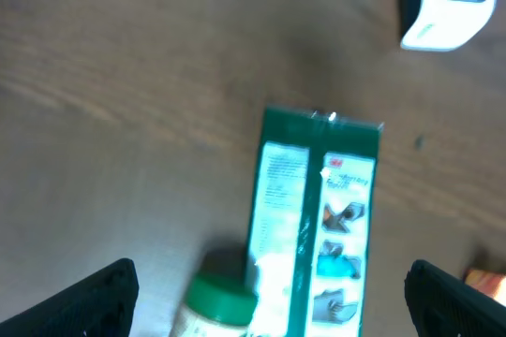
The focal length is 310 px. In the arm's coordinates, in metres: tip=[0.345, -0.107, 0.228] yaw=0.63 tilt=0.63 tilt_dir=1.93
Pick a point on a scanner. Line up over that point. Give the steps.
Scanner: at (445, 21)
Spot straight below the gripper: (224, 231)
Offset right in the picture ≈ 0.238 m
Offset up in the picture ≈ 0.238 m
Picture right, in the arm's axes = (cos(yaw), sin(yaw)) = (cos(0.63), sin(0.63)) = (0.808, 0.589)
Picture up, in the arm's axes = (-sin(yaw), cos(yaw)) = (-0.589, 0.808)
Move = offset right * picture right + offset up * picture up = 0.238 * (0.808, 0.589) + 0.238 * (-0.589, 0.808) = (0.052, 0.332) m
Target = tip + move = (0.345, -0.107) + (0.052, 0.332) = (0.397, 0.225) m
Distance to move = sqrt(0.052^2 + 0.332^2) = 0.336 m
Already lined up (within 0.02 m)? 0.336 >= 0.02, so no
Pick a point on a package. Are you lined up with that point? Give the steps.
Package: at (314, 215)
Spot straight below the gripper: (224, 231)
Offset right in the picture ≈ 0.096 m
Offset up in the picture ≈ 0.018 m
Picture right, in the arm's axes = (cos(yaw), sin(yaw)) = (cos(0.63), sin(0.63)) = (0.808, 0.589)
Picture up, in the arm's axes = (-sin(yaw), cos(yaw)) = (-0.589, 0.808)
Move = offset right * picture right + offset up * picture up = 0.096 * (0.808, 0.589) + 0.018 * (-0.589, 0.808) = (0.067, 0.071) m
Target = tip + move = (0.345, -0.107) + (0.067, 0.071) = (0.412, -0.036) m
Distance to move = sqrt(0.067^2 + 0.071^2) = 0.098 m
Lined up (within 0.02 m)? 0.098 >= 0.02, so no
